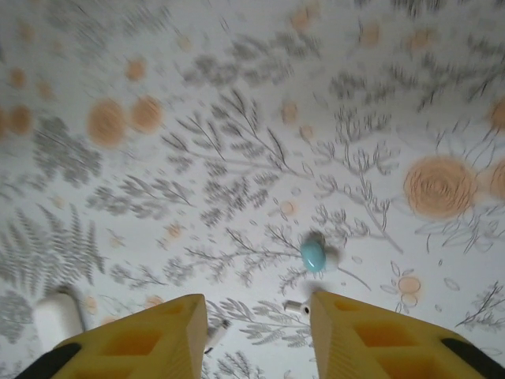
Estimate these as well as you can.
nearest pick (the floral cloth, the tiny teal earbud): the tiny teal earbud
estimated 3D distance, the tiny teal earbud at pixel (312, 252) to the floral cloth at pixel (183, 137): 5 inches
